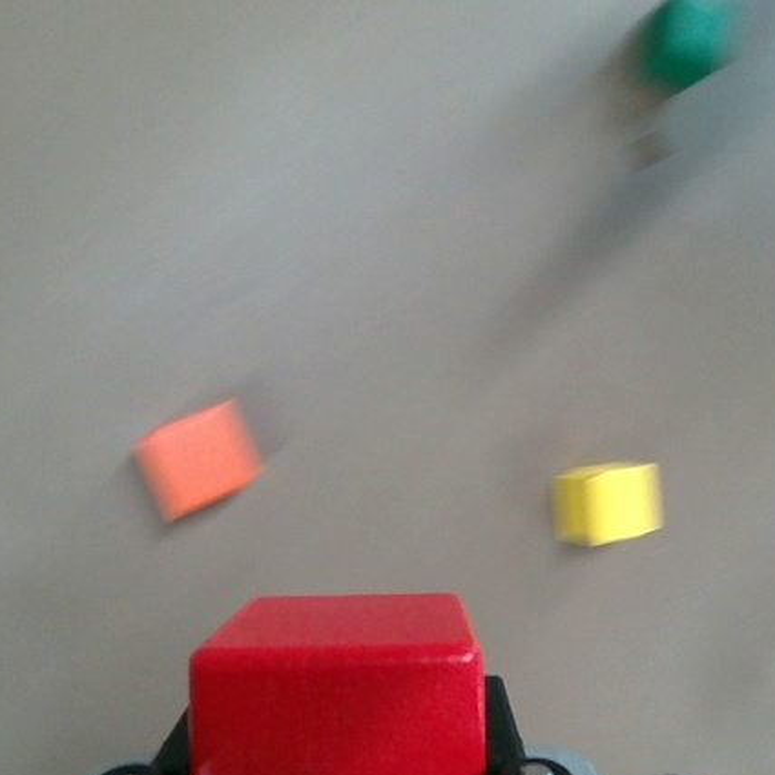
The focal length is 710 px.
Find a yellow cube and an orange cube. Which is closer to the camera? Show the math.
Yellow cube: at (604, 502), depth ~ 52.1 cm
Orange cube: at (196, 460), depth ~ 41.2 cm
Compare the depths: 41.2 < 52.1
Closer to the camera: orange cube
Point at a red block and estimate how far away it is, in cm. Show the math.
Position in the image: (338, 706)
Edges: (192, 734), (484, 734)
Span in pixels = 484 - 192 = 292 px
Physical span ~ 4.8 cm
Depth = focal length * physical span / span in pixels = 710 * 4.8 / 292 = 11.7 cm
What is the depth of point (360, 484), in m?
0.498
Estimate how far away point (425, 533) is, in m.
0.515
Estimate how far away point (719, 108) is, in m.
0.612
